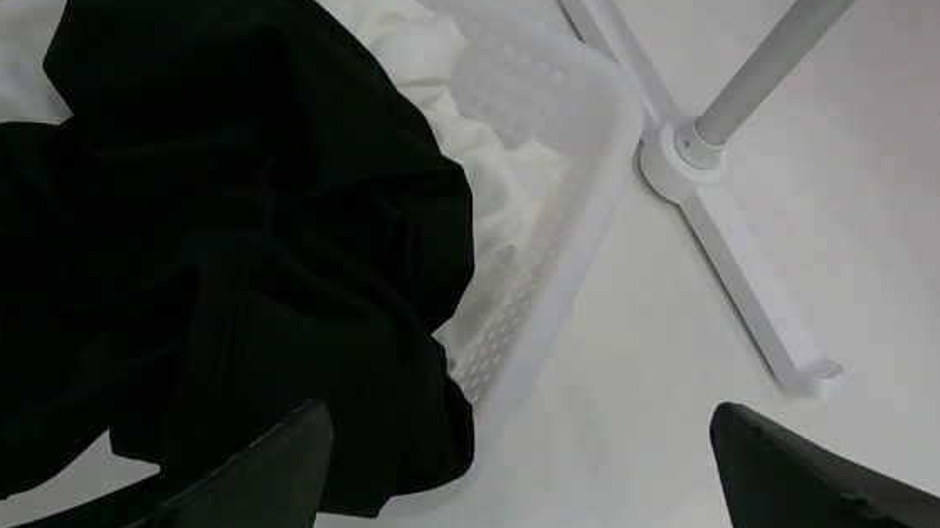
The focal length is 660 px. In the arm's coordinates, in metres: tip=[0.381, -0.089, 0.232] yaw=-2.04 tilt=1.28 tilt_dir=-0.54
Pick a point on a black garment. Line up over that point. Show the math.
Black garment: pixel (234, 242)
Spot straight below the gripper: (453, 501)
Gap right in the picture: about -0.087 m
Gap up in the picture: about 0.078 m
Picture right, in the arm's axes = (cos(yaw), sin(yaw)) = (cos(-2.04), sin(-2.04)) = (-0.452, -0.892)
Picture up, in the arm's axes = (-sin(yaw), cos(yaw)) = (0.892, -0.452)
Move = gap right * picture right + gap up * picture up = -0.087 * (-0.452, -0.892) + 0.078 * (0.892, -0.452) = (0.109, 0.042) m
Goal = tip + move = (0.381, -0.089) + (0.109, 0.042) = (0.490, -0.047) m
Distance to move = sqrt(0.109^2 + 0.042^2) = 0.117 m
Lined up before the move (within 0.02 m)? 0.117 >= 0.02, so no
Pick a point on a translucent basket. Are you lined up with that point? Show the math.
Translucent basket: pixel (528, 79)
Spot straight below the gripper: (453, 501)
Gap right in the picture: about 0.031 m
Gap up in the picture: about 0.235 m
Picture right, in the arm's axes = (cos(yaw), sin(yaw)) = (cos(-2.04), sin(-2.04)) = (-0.452, -0.892)
Picture up, in the arm's axes = (-sin(yaw), cos(yaw)) = (0.892, -0.452)
Move = gap right * picture right + gap up * picture up = 0.031 * (-0.452, -0.892) + 0.235 * (0.892, -0.452) = (0.196, -0.134) m
Goal = tip + move = (0.381, -0.089) + (0.196, -0.134) = (0.577, -0.223) m
Distance to move = sqrt(0.196^2 + (-0.134)^2) = 0.237 m
Lined up (within 0.02 m)? 0.237 >= 0.02, so no
